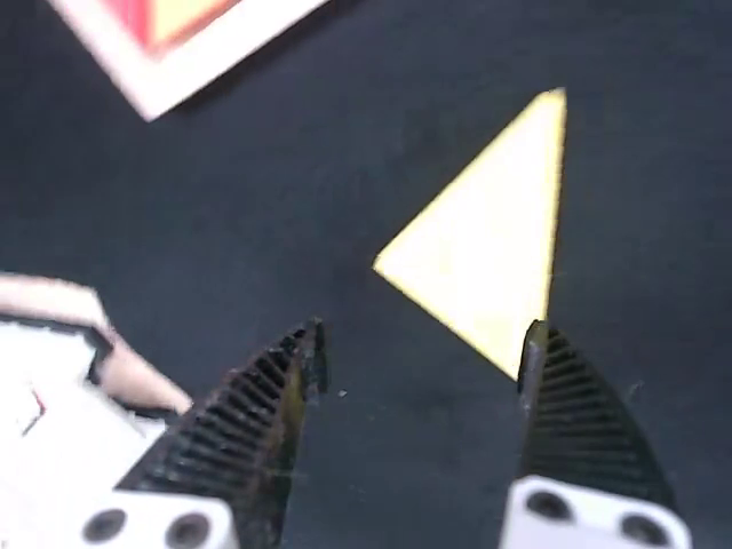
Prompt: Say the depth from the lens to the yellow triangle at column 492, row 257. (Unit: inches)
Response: 6.5

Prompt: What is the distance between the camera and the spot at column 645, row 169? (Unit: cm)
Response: 14.2

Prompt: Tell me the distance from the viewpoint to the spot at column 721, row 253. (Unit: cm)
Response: 15.2

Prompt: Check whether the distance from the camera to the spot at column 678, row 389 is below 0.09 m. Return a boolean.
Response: false

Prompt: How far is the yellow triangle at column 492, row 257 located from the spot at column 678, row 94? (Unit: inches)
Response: 2.6

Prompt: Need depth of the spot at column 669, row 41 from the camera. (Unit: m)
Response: 0.124

